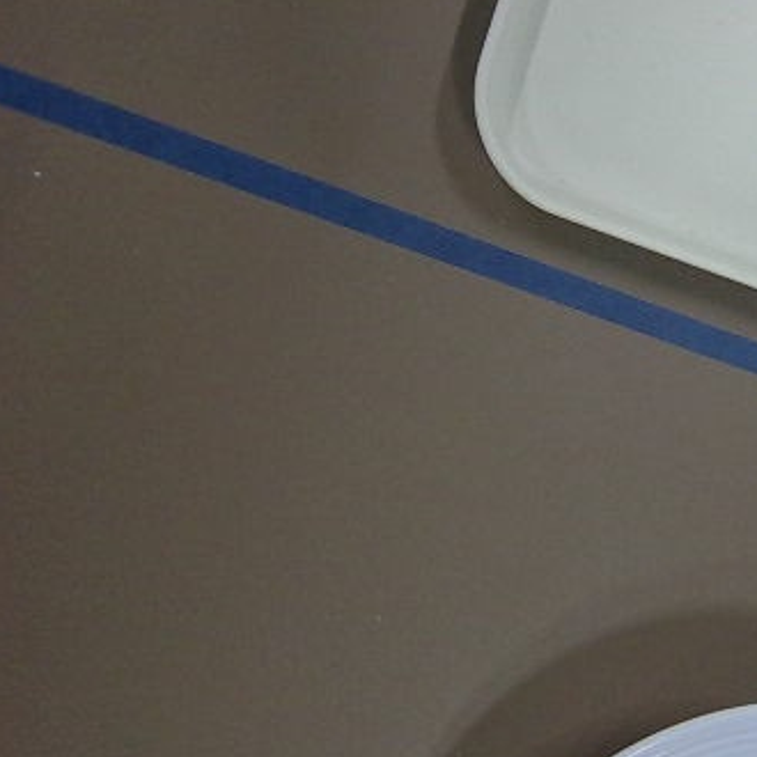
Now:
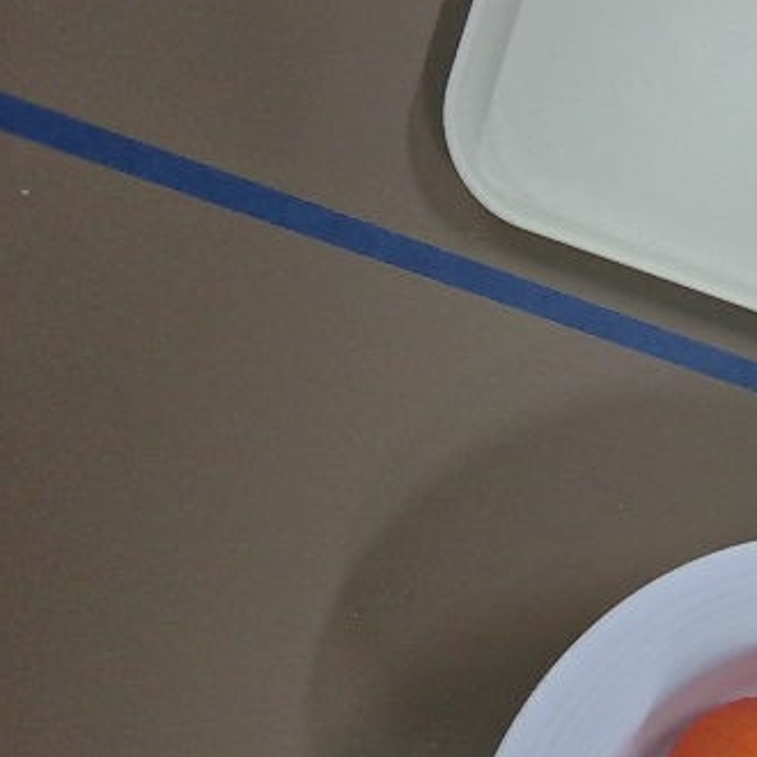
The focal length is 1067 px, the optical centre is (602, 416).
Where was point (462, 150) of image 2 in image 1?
[493, 132]
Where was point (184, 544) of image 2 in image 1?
[201, 542]
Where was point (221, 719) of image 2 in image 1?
[237, 723]
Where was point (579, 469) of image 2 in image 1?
[611, 468]
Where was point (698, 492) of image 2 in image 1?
[735, 493]
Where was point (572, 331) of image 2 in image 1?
[606, 324]
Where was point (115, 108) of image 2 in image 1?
[131, 87]
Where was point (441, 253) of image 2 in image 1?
[470, 241]
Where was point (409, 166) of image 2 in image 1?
[437, 149]
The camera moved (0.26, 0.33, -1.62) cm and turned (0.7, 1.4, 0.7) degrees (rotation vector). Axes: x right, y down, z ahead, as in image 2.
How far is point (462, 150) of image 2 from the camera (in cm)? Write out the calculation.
Match in image 1: (493, 132)
Lens distortion: small
With the camera's turn undone = (493, 132) rotated by (-0.7, -1.4, -0.7) degrees = (464, 147)
Disparity in y = 147 - 150 = -3 px, too small to triangulate
Depth by eye ≈ 32.7 cm
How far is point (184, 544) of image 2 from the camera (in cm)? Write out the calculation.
Match in image 1: (201, 542)
Lens distortion: small
With the camera's turn undone = (201, 542) rotated by (-0.7, -1.4, -0.7) degrees = (172, 562)
Disparity in y = 562 - 544 = 18 px
Pixels from centre = 562 - 416 = 146 px
Depth = (focal length * move down - pixels from centre * move ahead) / disparity = (1067 * 0.33 - 146 * (-1.62)) / 18 = (352.11 - (-236.52)) / 18 = 588.63 / 18 = 32.7 cm
